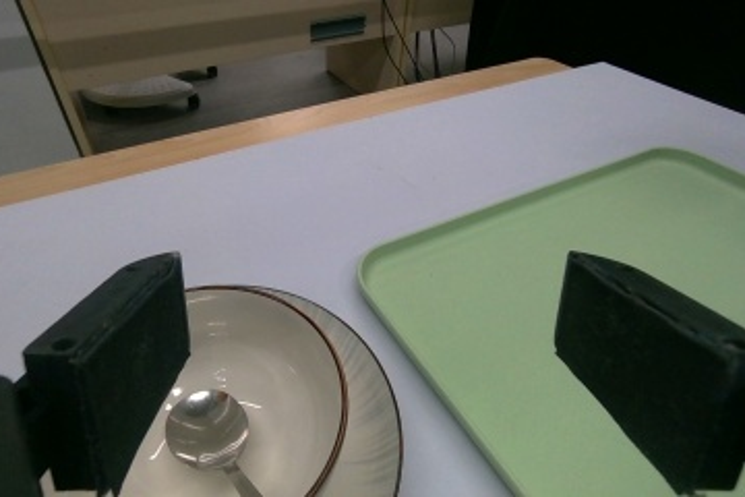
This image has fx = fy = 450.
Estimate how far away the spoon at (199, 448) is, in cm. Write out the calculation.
Real span ≈ 3.4 cm
Endpoints: (172, 453), (247, 440)
Span in the image = √((247 − 172)² + (453 − 440)²) = 76 px
Distance = focal length × real span ÷ span in the image = 450 × 3.4 ÷ 76 = 20.1 cm
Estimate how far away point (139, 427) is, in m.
0.077
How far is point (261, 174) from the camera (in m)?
0.414
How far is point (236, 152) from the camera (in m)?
0.445
